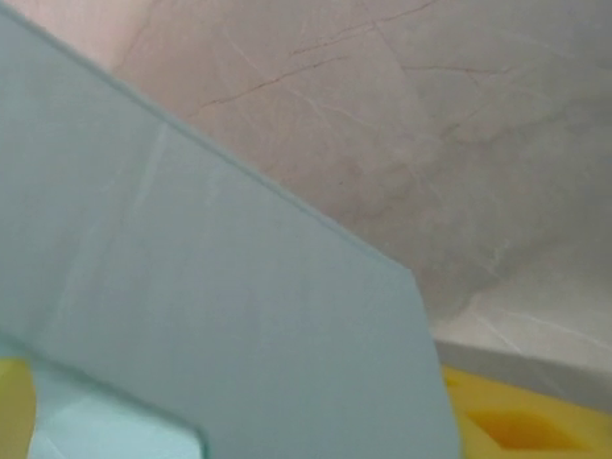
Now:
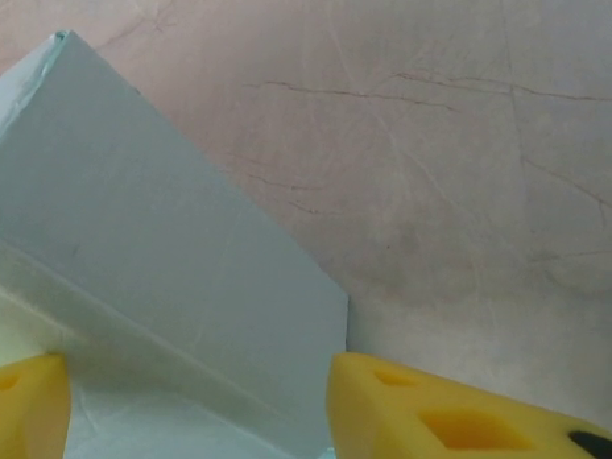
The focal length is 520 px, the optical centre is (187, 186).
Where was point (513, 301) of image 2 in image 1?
[445, 173]
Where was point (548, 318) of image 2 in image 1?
[473, 173]
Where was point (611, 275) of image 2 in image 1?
[498, 118]
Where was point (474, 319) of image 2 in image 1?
[424, 203]
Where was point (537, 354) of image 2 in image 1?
[479, 204]
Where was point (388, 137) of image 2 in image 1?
[306, 101]
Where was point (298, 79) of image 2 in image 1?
[225, 92]
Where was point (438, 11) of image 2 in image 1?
out of view
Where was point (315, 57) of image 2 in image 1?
[230, 70]
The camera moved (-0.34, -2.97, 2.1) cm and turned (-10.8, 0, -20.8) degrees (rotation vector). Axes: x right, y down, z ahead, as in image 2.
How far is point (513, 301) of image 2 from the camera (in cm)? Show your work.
Same point in image 1: (445, 173)
Lens distortion: small
With the camera's turn undone = (445, 173) rotated by (10.8, 0, 20.8) degrees = (452, 170)
Disparity in y = 170 − 301 = -131 px
Pixels from centre = 170 − 186 = -16 px
Depth = (focal length × move down − pixels from centre × move ahead) / disparity = (520 × (-2.97) − (-16) × 2.1) / (-131) = (-1544.4 − (-33.6)) / (-131) = -1510.8 / (-131) = 11.5 cm
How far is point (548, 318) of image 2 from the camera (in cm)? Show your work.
Same point in image 1: (473, 173)
Lens distortion: small
With the camera's turn undone = (473, 173) rotated by (10.8, 0, 20.8) degrees = (478, 180)
Disparity in y = 180 − 318 = -138 px
Pixels from centre = 180 − 186 = -6 px
Depth = (focal length × move down − pixels from centre × move ahead) / disparity = (520 × (-2.97) − (-6) × 2.1) / (-138) = (-1544.4 − (-12.6)) / (-138) = -1531.8 / (-138) = 11.1 cm
